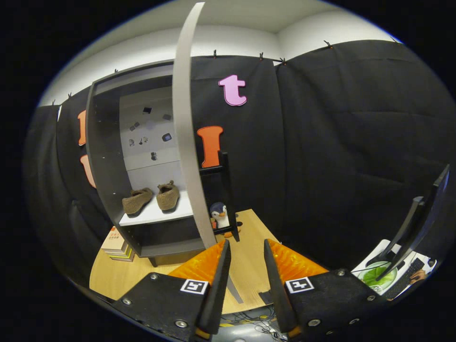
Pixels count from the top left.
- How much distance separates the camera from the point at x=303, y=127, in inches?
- Maybe 33.0 in.
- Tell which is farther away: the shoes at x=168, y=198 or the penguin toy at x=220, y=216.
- The penguin toy, it's more distant.
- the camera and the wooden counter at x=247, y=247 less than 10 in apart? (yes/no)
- No.
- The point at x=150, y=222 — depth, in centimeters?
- Roughly 48.4 cm from the viewpoint.
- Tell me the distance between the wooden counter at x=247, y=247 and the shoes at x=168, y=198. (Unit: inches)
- Somewhere around 18.3 in.
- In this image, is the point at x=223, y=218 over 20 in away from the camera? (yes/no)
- Yes.
